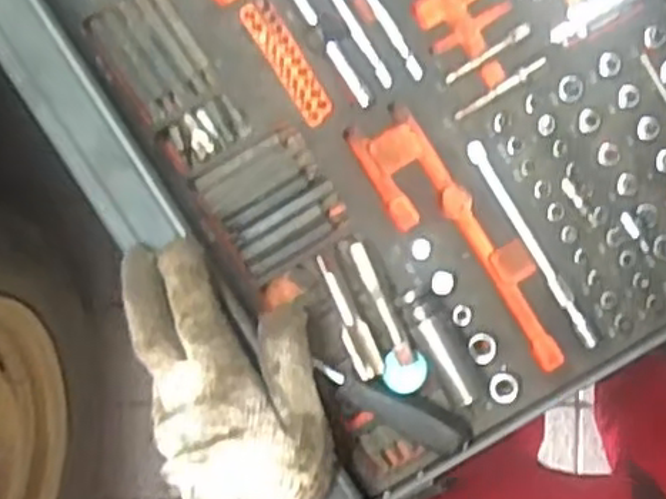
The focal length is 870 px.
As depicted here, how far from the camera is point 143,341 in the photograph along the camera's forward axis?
531mm

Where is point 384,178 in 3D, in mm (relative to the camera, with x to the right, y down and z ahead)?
(35, -46, 566)

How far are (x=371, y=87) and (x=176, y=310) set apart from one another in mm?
177

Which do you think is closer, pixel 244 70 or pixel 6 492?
pixel 244 70

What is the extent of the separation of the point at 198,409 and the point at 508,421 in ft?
0.618

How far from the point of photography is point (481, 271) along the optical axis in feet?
1.803

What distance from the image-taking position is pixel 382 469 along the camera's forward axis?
1.880ft

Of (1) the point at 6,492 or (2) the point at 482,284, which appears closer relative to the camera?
(2) the point at 482,284

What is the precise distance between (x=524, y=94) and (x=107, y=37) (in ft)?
0.855

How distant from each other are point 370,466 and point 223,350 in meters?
0.130

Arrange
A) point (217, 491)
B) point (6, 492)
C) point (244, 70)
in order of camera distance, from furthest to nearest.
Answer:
1. point (6, 492)
2. point (244, 70)
3. point (217, 491)

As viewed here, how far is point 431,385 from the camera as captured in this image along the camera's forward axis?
21.67 inches

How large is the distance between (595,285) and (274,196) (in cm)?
21.4

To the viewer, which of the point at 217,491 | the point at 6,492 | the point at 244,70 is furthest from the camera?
the point at 6,492

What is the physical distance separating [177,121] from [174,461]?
0.208 m

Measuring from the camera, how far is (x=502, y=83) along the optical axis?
1.770ft

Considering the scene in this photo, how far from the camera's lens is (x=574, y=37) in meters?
0.527

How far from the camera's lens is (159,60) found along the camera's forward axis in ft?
1.894

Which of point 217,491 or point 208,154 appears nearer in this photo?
point 217,491

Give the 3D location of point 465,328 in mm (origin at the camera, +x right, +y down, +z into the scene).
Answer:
(84, 50, 542)

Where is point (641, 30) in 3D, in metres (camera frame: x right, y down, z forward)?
(0.192, -0.138, 0.515)

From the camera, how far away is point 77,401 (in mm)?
1375

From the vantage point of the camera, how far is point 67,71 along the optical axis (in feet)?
1.781
